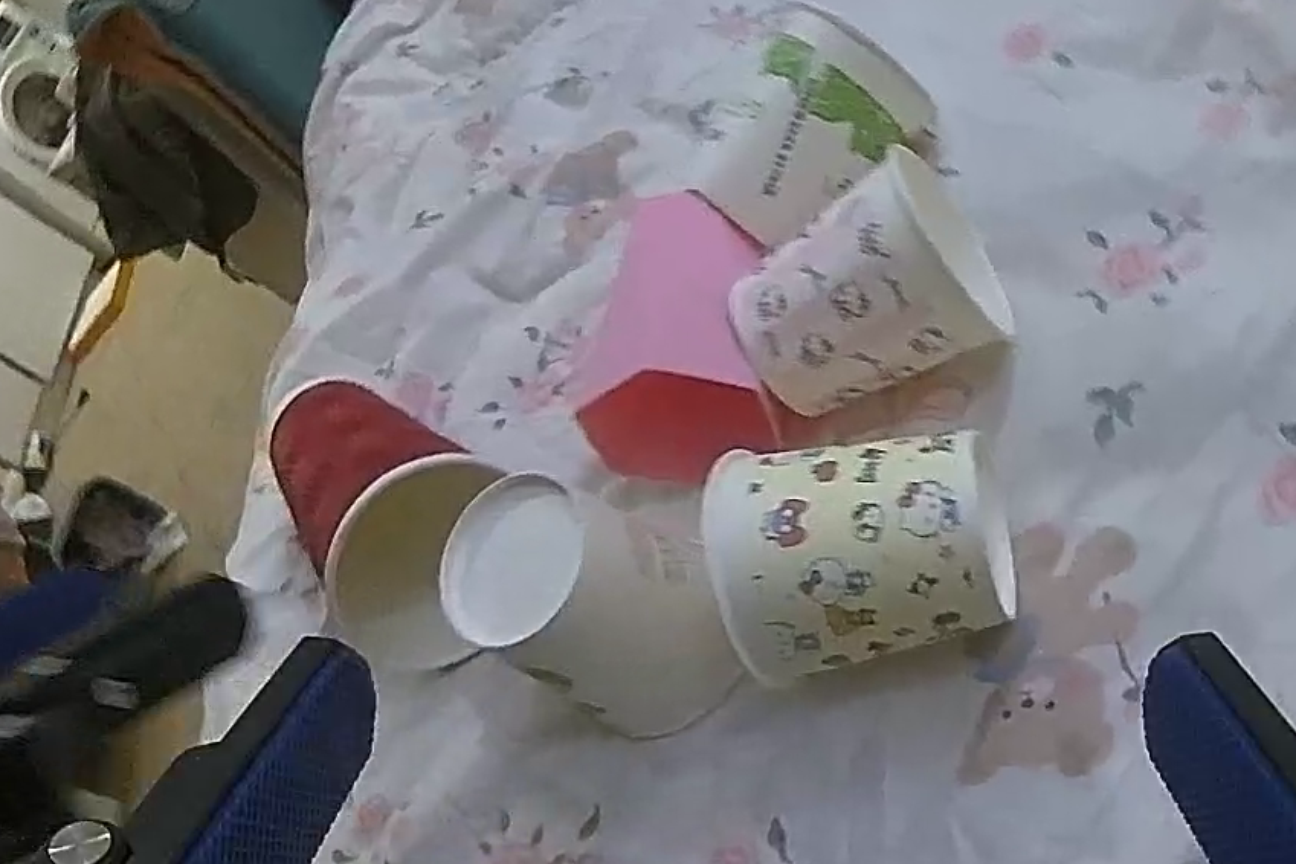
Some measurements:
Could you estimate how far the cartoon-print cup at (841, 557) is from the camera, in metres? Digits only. 0.230
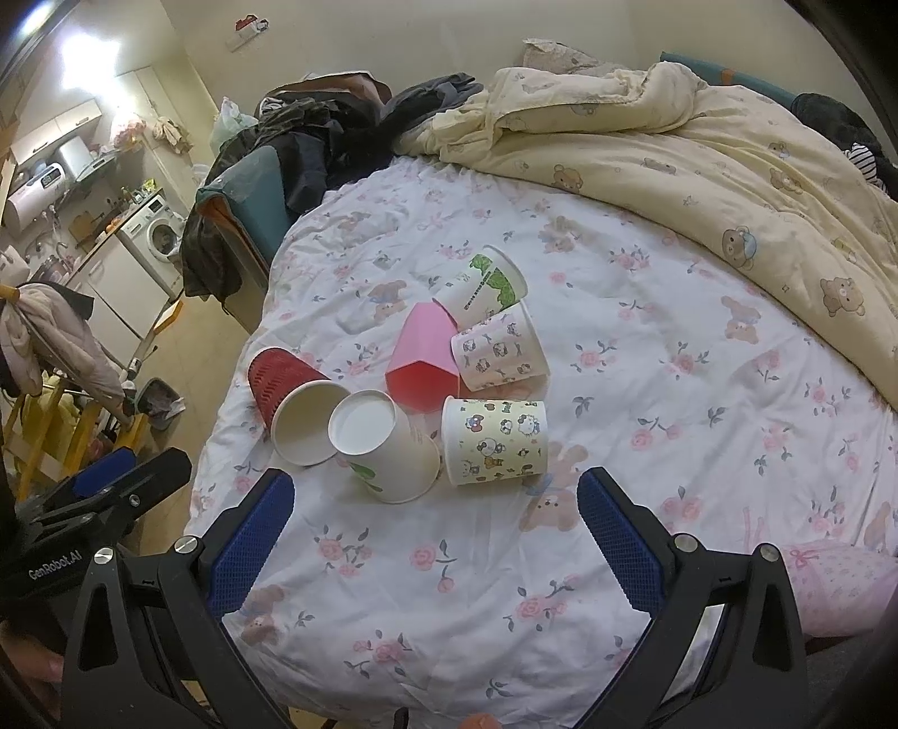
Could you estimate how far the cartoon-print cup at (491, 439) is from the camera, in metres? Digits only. 0.223
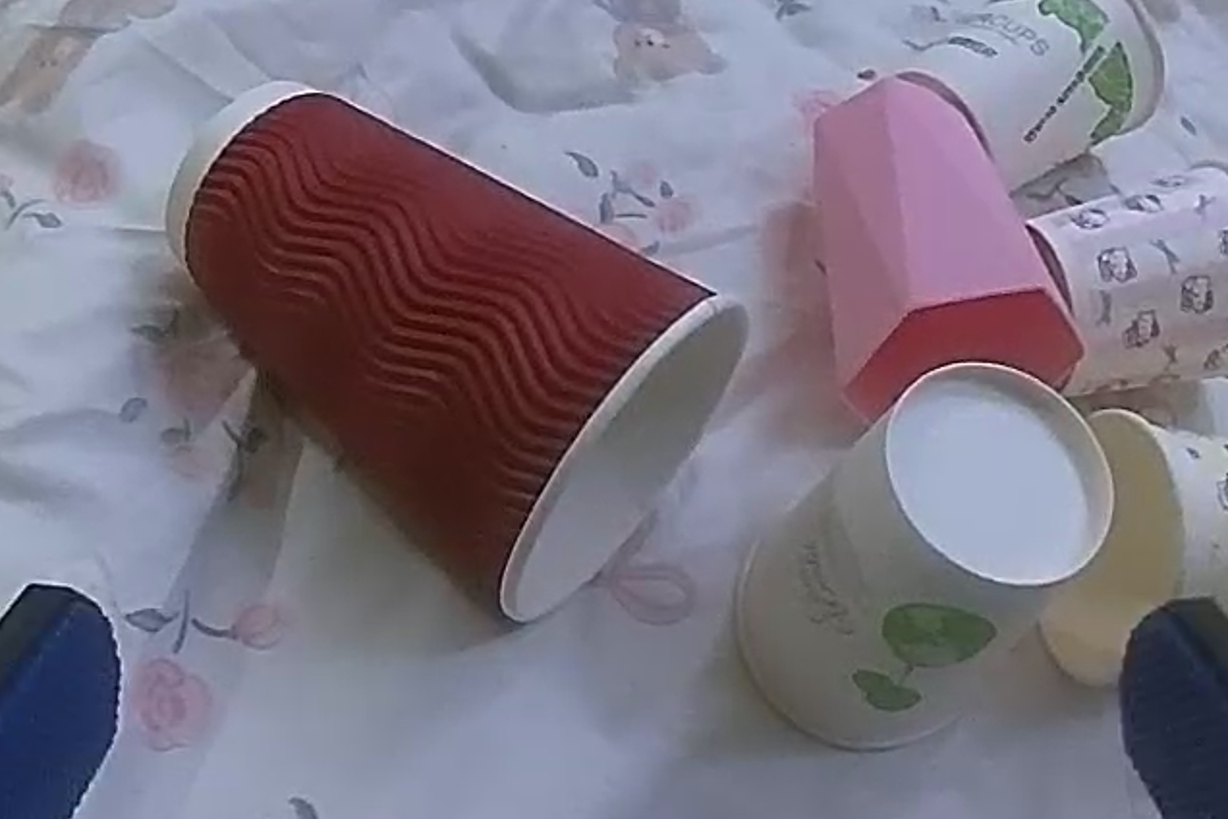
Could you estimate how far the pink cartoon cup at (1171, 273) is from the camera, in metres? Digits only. 0.309
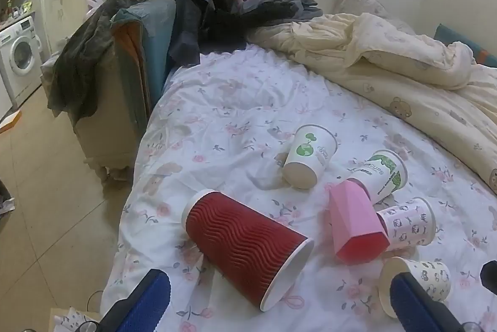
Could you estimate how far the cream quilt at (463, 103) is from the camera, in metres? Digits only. 0.559
